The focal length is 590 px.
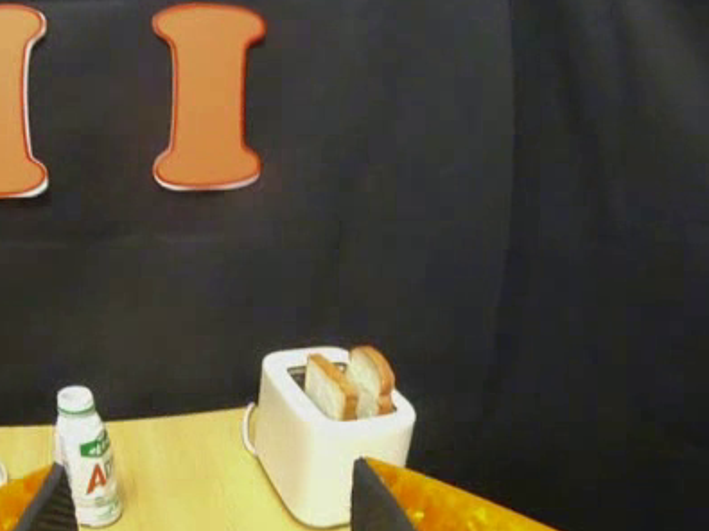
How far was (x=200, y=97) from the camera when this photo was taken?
751 millimetres

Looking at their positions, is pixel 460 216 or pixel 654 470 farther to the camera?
pixel 460 216

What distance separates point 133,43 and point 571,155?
685mm

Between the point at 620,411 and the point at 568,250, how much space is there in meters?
0.299

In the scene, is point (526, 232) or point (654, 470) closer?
point (654, 470)

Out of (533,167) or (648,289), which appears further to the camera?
(533,167)

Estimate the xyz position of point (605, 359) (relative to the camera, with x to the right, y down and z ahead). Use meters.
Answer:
(0.399, 0.168, 0.831)

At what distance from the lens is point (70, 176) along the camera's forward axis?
0.709 meters

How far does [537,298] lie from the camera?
0.944 metres

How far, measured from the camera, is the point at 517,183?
961 mm

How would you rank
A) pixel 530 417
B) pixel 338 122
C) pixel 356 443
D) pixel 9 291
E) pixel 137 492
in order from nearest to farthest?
pixel 356 443 < pixel 137 492 < pixel 9 291 < pixel 338 122 < pixel 530 417

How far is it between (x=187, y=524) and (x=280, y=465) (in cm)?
12.9

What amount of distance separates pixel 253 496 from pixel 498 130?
2.474 feet

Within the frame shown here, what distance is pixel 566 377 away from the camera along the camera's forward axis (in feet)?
2.933

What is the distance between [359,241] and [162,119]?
1.225ft

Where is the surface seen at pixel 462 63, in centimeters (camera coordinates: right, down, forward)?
(19.6, -37.1, 90.7)

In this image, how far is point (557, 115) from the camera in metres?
0.875

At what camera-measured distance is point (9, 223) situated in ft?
2.271

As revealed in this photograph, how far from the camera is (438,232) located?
3.195ft

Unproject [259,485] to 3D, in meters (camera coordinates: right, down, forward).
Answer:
(-0.099, 0.304, 0.650)

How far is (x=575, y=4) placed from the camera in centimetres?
79.9

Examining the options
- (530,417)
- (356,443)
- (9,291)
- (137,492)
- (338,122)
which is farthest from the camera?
(530,417)

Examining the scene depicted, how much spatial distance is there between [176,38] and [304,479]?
654mm
